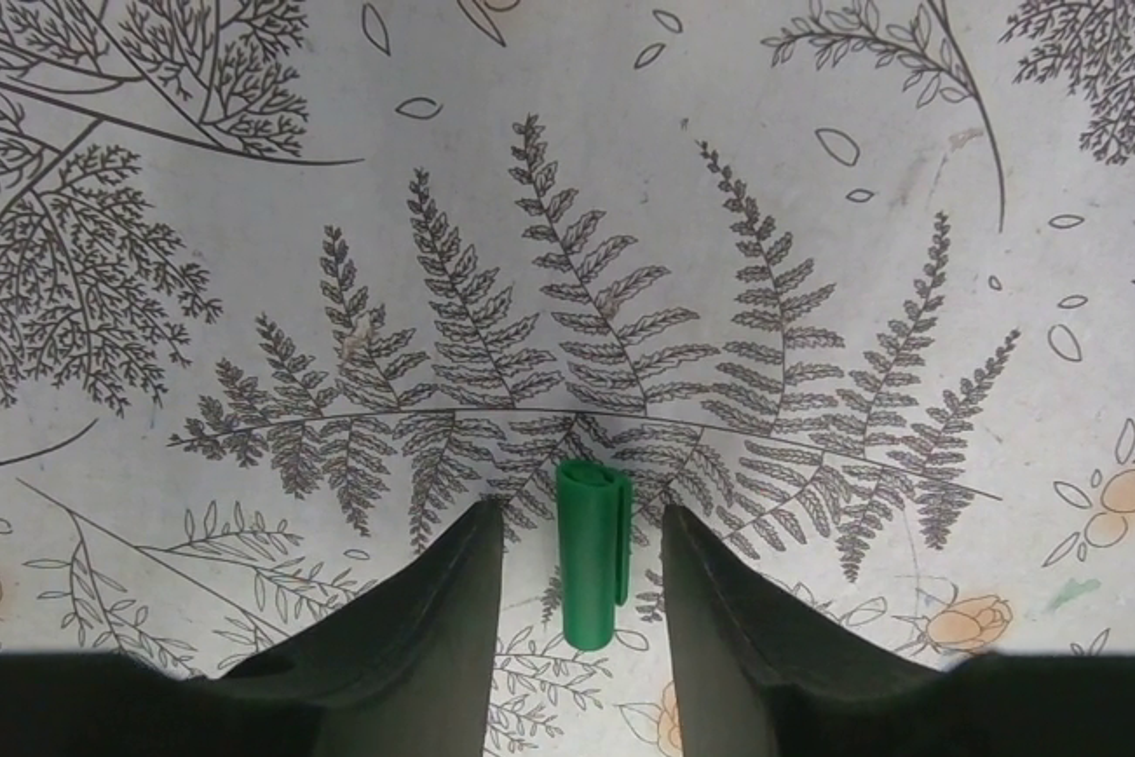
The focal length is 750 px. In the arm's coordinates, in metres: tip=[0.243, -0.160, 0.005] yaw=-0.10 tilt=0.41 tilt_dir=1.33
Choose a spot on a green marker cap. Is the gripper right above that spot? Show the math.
Green marker cap: pixel (595, 489)
Going straight down, the gripper lands at: (585, 520)
Gap right in the image: about 0.002 m
Gap up in the image: about 0.011 m
Image right, in the arm's axes = (cos(yaw), sin(yaw)) = (cos(-0.10), sin(-0.10)) = (0.995, -0.100)
Image up, in the arm's axes = (-sin(yaw), cos(yaw)) = (0.100, 0.995)
Move = gap right * image right + gap up * image up = 0.002 * (0.995, -0.100) + 0.011 * (0.100, 0.995) = (0.003, 0.011) m
Target = tip + move = (0.243, -0.160) + (0.003, 0.011) = (0.246, -0.149) m
Distance to move = sqrt(0.003^2 + 0.011^2) = 0.011 m
Lined up (within 0.02 m)? 0.011 < 0.02, so yes
